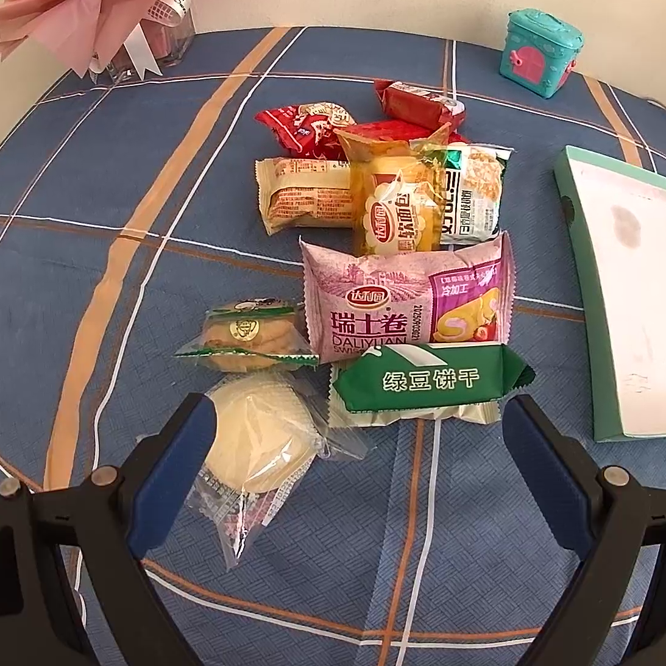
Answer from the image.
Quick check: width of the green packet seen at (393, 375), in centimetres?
2.6 centimetres or so.
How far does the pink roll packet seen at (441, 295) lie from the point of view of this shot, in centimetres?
The depth is 16.0 centimetres.
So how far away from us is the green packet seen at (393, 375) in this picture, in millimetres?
Estimated at 149 millimetres.
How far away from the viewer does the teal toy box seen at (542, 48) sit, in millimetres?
I'd estimate 299 millimetres.
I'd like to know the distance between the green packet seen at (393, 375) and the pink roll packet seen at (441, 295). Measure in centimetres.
My estimate is 4.1 centimetres.
